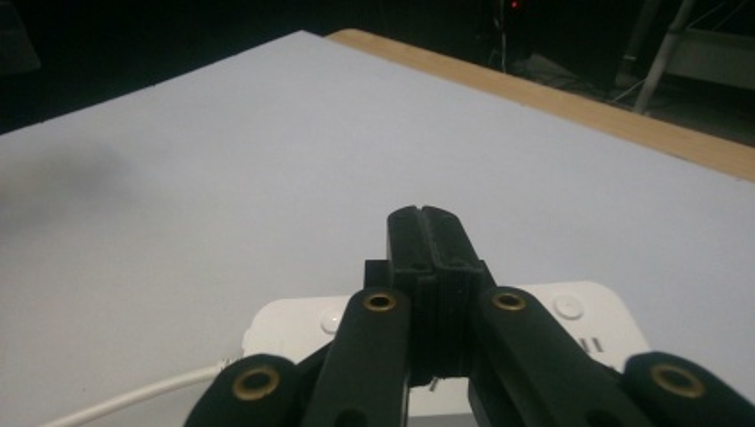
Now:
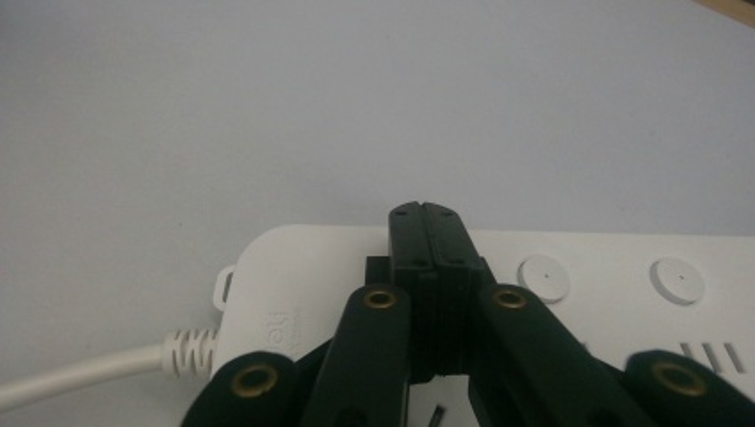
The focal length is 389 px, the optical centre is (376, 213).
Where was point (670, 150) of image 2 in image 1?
[536, 228]
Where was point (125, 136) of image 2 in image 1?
[187, 258]
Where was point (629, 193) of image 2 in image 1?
[502, 260]
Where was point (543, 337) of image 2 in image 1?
on the gripper
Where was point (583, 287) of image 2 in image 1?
hidden
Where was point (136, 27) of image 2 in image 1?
[192, 189]
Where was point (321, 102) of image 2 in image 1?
[304, 224]
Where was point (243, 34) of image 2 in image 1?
[256, 185]
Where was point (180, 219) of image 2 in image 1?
[219, 304]
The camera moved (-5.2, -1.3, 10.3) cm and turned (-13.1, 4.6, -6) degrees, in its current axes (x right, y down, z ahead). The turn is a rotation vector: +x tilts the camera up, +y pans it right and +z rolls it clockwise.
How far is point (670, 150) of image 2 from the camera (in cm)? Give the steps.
Match in image 1: (536, 228)
Lens distortion: small
Without the rotation = (536, 228) rotated by (13.1, -4.6, 6) degrees = (505, 154)
Disparity in x = 505 - 670 = -165 px
Pixels from centre = 505 - 376 = 129 px
Depth = (focal length · move right - pixels from centre · move ahead) / disparity = (389 · (-5.2) - 129 · 10.3) / (-165) = (-2022.8 - 1328.7) / (-165) = -3351.5 / (-165) = 20.3 cm
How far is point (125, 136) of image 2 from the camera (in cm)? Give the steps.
Match in image 1: (187, 258)
Lens distortion: small
Without the rotation = (187, 258) rotated by (13.1, -4.6, 6) degrees = (146, 146)
Disparity in x = 146 - 125 = 21 px
Pixels from centre = 146 - 376 = -230 px
Depth = (focal length · move right - pixels from centre · move ahead) / disparity = (389 · (-5.2) - (-230) · 10.3) / 21 = (-2022.8 - (-2369)) / 21 = 346.2 / 21 = 16.5 cm
